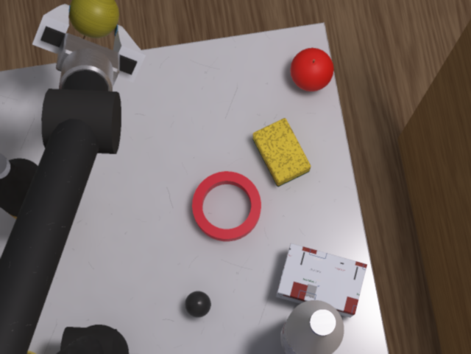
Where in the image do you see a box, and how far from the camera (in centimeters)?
(321, 279), 130.3 centimeters

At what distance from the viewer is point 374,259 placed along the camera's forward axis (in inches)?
88.84

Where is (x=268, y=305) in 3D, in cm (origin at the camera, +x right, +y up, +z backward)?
(5.1, -19.6, -135.5)

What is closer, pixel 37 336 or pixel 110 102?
pixel 110 102

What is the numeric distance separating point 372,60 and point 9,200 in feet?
4.654

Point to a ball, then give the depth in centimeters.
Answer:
(197, 304), 131.7 centimeters

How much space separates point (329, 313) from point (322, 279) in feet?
0.820

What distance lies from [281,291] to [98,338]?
273mm

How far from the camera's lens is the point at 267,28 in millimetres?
2408

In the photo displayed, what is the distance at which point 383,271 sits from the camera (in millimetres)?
2249

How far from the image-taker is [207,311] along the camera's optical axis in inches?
52.31

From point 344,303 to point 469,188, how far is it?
57.3 cm

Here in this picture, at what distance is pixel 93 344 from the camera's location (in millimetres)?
1179

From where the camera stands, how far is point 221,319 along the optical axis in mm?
1351

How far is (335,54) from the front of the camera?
2388 mm

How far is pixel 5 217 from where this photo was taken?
1.391 metres

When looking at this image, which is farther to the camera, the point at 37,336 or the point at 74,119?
the point at 37,336

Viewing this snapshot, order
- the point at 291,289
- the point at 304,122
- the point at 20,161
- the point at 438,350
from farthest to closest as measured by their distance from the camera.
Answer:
the point at 438,350, the point at 304,122, the point at 291,289, the point at 20,161

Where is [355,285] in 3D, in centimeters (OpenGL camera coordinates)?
(17.7, -15.8, -130.0)
